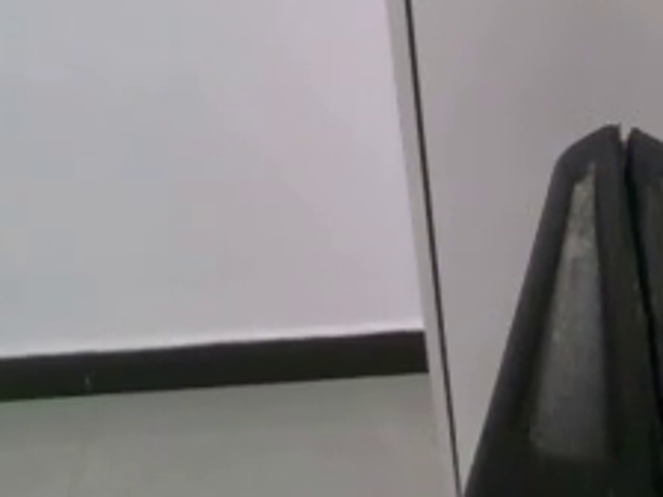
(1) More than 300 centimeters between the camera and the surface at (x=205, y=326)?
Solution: no
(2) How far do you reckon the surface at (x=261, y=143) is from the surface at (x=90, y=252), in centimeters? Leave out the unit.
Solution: 22.0
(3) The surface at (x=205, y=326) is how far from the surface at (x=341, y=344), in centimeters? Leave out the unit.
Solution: 14.0
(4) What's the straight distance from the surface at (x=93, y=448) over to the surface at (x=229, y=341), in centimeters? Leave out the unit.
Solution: 17.8
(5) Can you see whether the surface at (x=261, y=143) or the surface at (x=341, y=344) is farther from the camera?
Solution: surface at (x=341, y=344)
